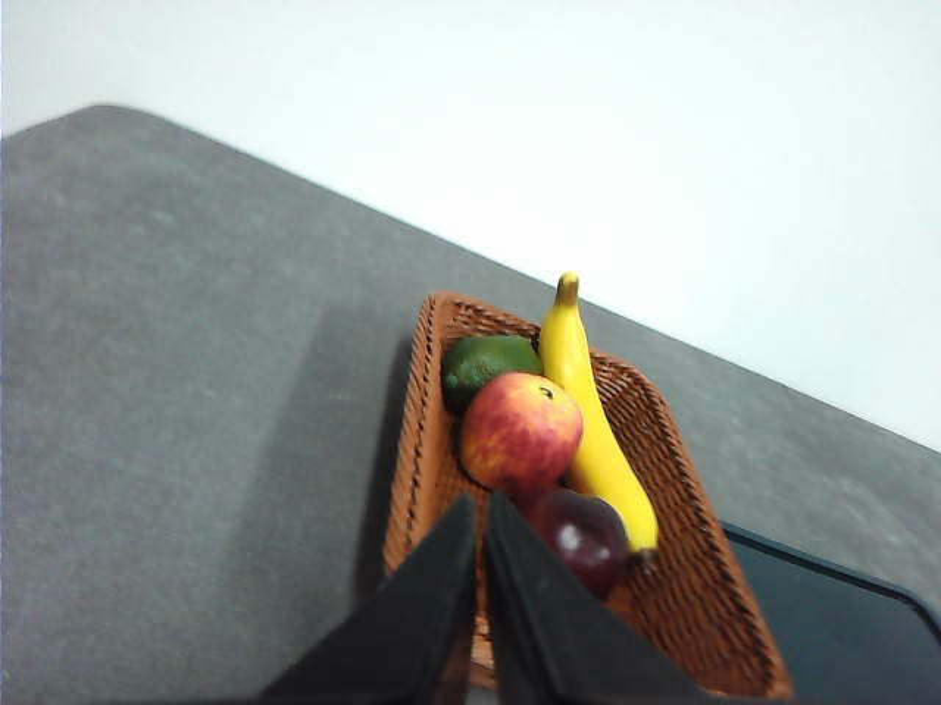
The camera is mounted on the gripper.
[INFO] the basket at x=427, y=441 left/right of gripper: left
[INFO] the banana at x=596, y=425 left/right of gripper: right
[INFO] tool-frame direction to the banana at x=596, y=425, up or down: down
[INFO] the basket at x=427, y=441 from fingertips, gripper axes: 1.1 inches to the left, then 3.3 inches down, then 7.4 inches forward
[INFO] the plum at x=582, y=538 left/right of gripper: right
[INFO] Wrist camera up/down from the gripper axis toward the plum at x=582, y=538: down
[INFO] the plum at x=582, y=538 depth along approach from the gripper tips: 6.2 inches
